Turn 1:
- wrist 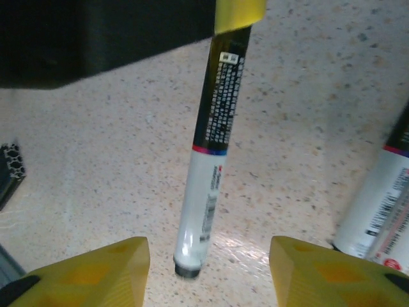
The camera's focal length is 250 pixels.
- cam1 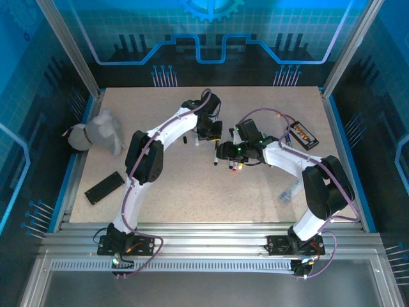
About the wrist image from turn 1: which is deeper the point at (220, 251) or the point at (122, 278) The point at (220, 251)
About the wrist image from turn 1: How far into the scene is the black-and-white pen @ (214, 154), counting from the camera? 4.1 inches
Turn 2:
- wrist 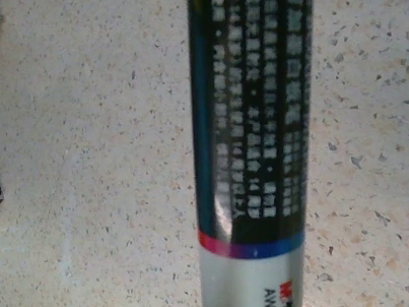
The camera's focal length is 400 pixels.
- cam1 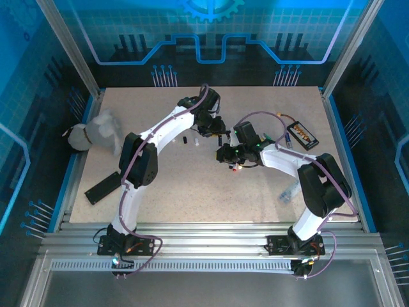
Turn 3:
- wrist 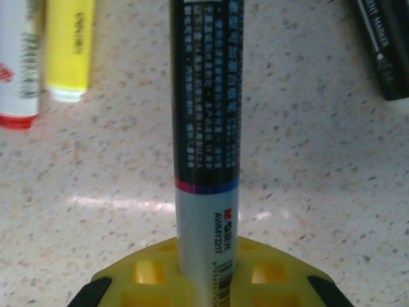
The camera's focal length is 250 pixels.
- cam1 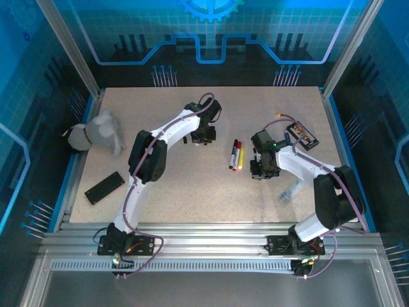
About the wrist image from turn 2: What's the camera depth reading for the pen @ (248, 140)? 2.0 inches
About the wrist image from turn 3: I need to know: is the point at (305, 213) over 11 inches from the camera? No
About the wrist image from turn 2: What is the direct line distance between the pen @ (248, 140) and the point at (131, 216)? 8.6 inches
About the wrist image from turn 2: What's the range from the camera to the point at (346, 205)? 6.0 inches
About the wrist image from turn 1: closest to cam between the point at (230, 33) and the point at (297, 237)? The point at (230, 33)
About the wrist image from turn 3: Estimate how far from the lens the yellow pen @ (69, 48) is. 3.7 inches
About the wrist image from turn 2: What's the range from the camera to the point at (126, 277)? 10.4 inches
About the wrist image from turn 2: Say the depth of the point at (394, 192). 5.5 inches
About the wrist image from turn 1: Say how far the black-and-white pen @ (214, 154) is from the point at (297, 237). 3.5 inches
